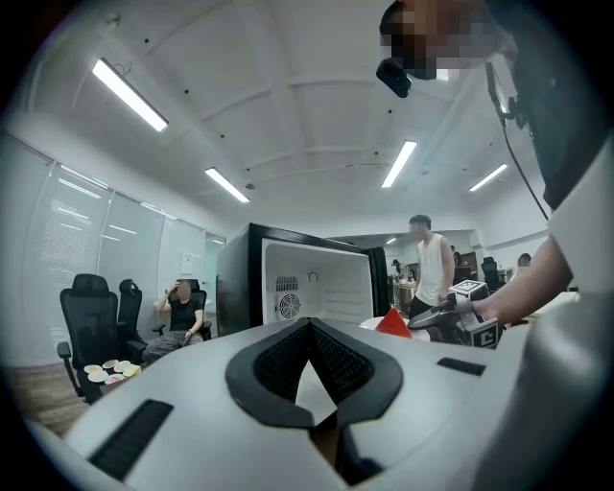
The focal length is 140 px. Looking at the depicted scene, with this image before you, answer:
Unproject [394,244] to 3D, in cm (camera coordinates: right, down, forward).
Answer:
(267.8, -12.4, 403.6)

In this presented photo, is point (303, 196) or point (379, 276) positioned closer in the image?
point (379, 276)

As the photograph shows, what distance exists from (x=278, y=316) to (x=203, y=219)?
386.3 cm

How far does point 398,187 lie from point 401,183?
0.458 feet

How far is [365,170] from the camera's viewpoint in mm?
3228

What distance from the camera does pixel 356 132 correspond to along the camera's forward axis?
230.4 centimetres

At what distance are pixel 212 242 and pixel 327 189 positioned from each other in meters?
3.49

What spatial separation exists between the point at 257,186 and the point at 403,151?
340.7 cm

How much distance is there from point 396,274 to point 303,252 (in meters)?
4.36

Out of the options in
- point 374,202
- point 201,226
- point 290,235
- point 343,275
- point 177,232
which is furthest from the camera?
point 374,202

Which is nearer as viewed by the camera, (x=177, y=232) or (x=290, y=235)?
(x=290, y=235)

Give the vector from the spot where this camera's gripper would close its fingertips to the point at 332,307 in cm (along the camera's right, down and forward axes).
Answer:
(9.4, 18.1, 43.7)

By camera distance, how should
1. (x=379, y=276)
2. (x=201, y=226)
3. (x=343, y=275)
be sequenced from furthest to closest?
(x=201, y=226), (x=343, y=275), (x=379, y=276)

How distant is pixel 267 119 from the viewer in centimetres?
200.2

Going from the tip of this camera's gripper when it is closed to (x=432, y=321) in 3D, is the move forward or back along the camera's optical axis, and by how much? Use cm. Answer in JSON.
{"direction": "forward", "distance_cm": 11.8}

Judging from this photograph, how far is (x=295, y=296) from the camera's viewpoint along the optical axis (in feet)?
1.61

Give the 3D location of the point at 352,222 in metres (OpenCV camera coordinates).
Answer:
(1.177, -0.673, 3.611)

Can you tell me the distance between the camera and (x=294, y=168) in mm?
3302

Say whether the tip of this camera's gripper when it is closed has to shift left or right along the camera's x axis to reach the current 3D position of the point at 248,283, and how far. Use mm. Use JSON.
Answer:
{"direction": "left", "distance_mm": 91}

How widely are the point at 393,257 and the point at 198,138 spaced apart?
5537mm

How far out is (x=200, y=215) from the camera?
10.210ft

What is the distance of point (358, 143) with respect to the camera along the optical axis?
2.55m

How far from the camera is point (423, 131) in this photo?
1929mm

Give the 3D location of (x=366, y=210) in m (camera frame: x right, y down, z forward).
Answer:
(1.553, -0.989, 3.595)

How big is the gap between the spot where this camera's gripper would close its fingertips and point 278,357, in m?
0.05

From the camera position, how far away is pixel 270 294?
43.4cm

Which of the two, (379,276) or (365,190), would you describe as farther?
(365,190)
